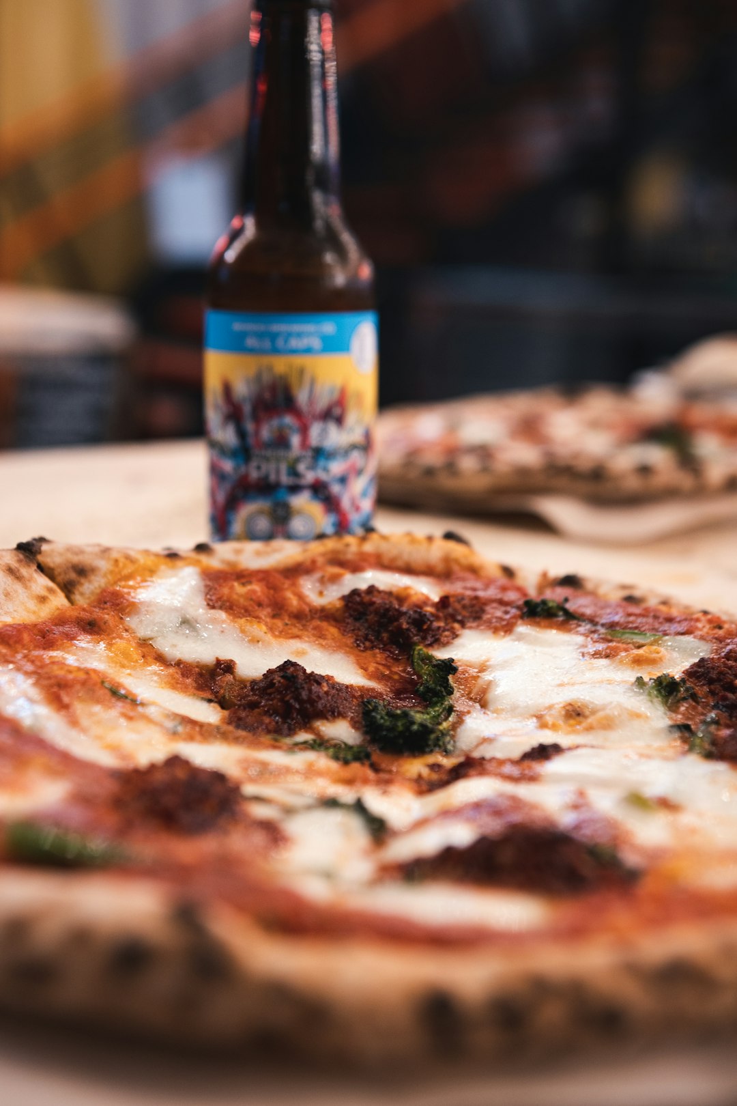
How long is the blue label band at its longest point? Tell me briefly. 2.4 inches.
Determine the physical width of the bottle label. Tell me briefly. Roughly 2.4 inches.
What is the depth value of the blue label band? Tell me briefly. Looks like 24.2 inches.
